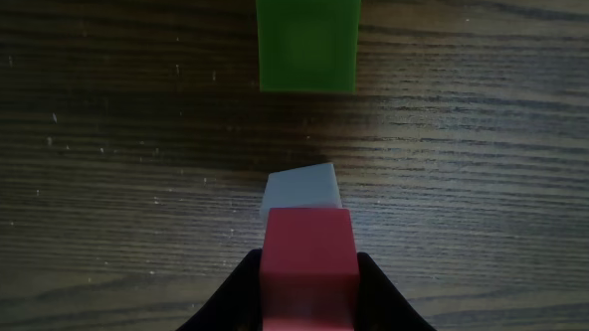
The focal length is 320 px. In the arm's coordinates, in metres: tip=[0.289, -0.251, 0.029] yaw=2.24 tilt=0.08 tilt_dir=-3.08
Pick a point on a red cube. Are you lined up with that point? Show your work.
Red cube: at (309, 274)
Spot straight below the gripper: (305, 272)
Gap right in the image ~ 0.001 m
Gap up in the image ~ 0.012 m
Image right, in the arm's axes = (cos(yaw), sin(yaw)) = (cos(2.24), sin(2.24)) = (-0.620, 0.784)
Image up, in the arm's axes = (-sin(yaw), cos(yaw)) = (-0.784, -0.620)
Move = gap right * image right + gap up * image up = 0.001 * (-0.620, 0.784) + 0.012 * (-0.784, -0.620) = (-0.010, -0.007) m
Target = tip + move = (0.289, -0.251) + (-0.010, -0.007) = (0.279, -0.258) m
Distance to move = sqrt((-0.010)**2 + (-0.007)**2) = 0.012 m
Lined up (within 0.02 m)? 0.012 < 0.02, so yes
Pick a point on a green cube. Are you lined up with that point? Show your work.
Green cube: at (307, 17)
Spot straight below the gripper: (305, 272)
Gap right in the image ~ 0.001 m
Gap up in the image ~ 0.071 m
Image right, in the arm's axes = (cos(yaw), sin(yaw)) = (cos(2.24), sin(2.24)) = (-0.620, 0.784)
Image up, in the arm's axes = (-sin(yaw), cos(yaw)) = (-0.784, -0.620)
Move = gap right * image right + gap up * image up = 0.001 * (-0.620, 0.784) + 0.071 * (-0.784, -0.620) = (-0.056, -0.043) m
Target = tip + move = (0.289, -0.251) + (-0.056, -0.043) = (0.233, -0.294) m
Distance to move = sqrt((-0.056)**2 + (-0.043)**2) = 0.071 m
Lined up (within 0.02 m)? 0.071 >= 0.02, so no
